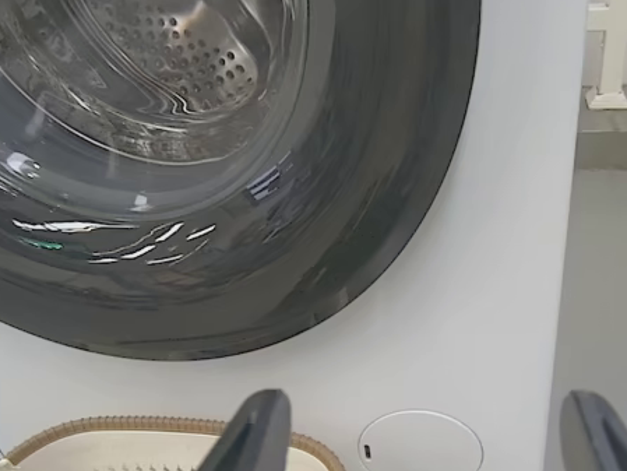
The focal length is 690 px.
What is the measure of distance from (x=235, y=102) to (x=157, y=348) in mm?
178

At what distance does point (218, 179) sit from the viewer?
0.475m

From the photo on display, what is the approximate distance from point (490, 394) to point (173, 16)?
0.344m

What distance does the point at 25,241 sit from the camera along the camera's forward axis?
0.485 meters

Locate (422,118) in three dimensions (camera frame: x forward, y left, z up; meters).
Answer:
(0.361, -0.056, 0.061)

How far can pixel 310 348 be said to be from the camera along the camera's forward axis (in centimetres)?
52.1

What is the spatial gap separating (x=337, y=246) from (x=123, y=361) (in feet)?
0.795

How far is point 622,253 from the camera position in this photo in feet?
3.006

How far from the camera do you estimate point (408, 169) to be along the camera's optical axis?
0.378 metres

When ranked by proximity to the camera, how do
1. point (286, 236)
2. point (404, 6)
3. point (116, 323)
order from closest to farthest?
point (404, 6) < point (286, 236) < point (116, 323)

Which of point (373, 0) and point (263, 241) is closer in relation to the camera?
point (373, 0)

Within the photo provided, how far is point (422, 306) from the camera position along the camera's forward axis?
48.1 centimetres

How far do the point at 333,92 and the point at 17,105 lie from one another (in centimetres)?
24.9

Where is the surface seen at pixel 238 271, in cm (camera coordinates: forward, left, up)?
(44.6, 4.7, -2.3)

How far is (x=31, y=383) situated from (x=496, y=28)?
0.464 meters

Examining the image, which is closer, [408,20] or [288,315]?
[408,20]

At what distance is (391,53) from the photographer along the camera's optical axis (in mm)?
355

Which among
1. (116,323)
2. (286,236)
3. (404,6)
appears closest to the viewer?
(404,6)

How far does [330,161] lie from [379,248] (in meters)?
0.057

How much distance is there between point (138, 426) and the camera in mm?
575

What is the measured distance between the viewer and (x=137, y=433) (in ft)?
1.881

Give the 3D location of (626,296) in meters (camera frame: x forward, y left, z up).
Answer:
(0.829, -0.392, -0.076)

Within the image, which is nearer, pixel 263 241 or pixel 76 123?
pixel 263 241
